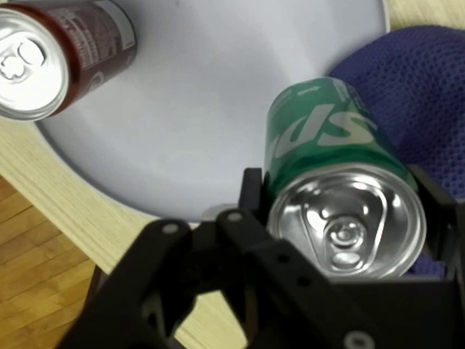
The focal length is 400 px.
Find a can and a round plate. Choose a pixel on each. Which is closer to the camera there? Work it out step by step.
Can: pixel (346, 212), depth ≈ 13.8 cm
Round plate: pixel (251, 17), depth ≈ 28.4 cm
Comparison: 13.8 < 28.4
Closer to the camera: can
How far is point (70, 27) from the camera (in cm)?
20.1
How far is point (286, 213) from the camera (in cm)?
14.0
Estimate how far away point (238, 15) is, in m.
0.283
